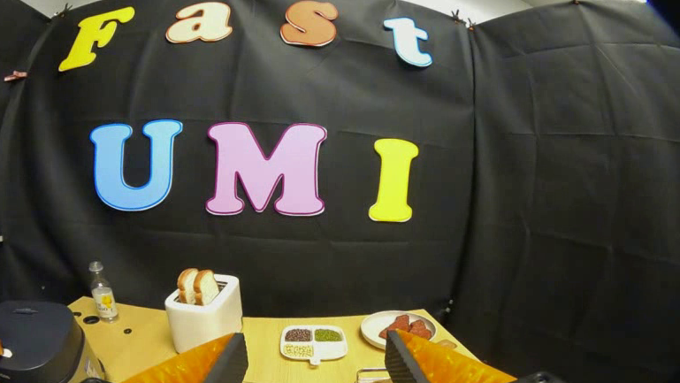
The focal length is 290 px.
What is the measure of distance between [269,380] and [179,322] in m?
0.228

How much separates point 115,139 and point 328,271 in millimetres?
850

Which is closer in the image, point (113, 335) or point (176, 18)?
point (113, 335)

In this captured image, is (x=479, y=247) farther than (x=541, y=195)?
Yes

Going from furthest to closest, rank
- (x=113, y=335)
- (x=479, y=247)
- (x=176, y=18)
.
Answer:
(x=479, y=247), (x=176, y=18), (x=113, y=335)

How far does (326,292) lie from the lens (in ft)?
2.914

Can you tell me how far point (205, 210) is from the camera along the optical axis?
77.6 centimetres

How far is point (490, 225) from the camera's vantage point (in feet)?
3.364

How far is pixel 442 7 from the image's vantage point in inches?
49.06

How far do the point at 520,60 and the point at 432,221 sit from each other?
0.931 m

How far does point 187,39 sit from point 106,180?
0.599 metres

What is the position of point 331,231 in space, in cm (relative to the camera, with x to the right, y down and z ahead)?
(-2.7, 14.3, 89.8)

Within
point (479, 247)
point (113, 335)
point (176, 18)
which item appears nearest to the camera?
point (113, 335)

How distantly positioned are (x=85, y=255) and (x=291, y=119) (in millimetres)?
862

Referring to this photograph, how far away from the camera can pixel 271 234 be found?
2.733 feet

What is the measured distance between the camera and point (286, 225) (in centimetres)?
85.0

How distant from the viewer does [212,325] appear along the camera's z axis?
474mm

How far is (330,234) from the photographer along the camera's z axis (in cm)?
89.6

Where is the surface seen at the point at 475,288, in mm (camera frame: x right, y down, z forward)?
(555, 430, 1002)

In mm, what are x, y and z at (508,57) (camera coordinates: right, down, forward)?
(795, -713, 1020)

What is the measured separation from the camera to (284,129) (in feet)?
2.800

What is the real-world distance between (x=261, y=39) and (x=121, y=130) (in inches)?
22.66

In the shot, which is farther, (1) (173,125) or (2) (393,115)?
(2) (393,115)
